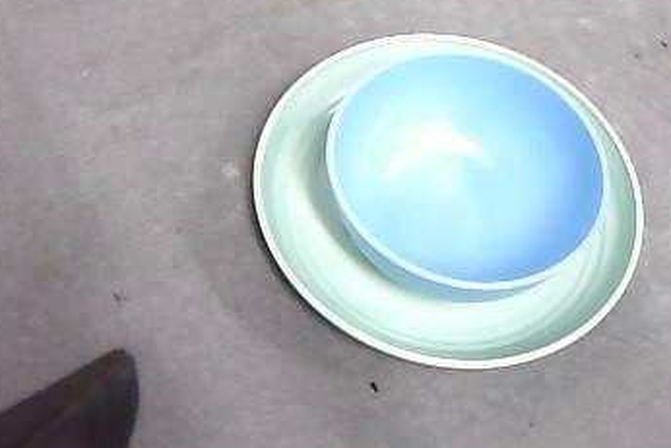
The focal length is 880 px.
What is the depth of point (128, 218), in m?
0.43
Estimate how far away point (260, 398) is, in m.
0.39
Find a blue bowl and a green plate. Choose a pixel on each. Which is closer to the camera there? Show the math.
Blue bowl: pixel (462, 161), depth ≈ 47.5 cm
Green plate: pixel (415, 326), depth ≈ 41.8 cm
Comparison: 41.8 < 47.5
Answer: green plate
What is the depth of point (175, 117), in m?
0.47
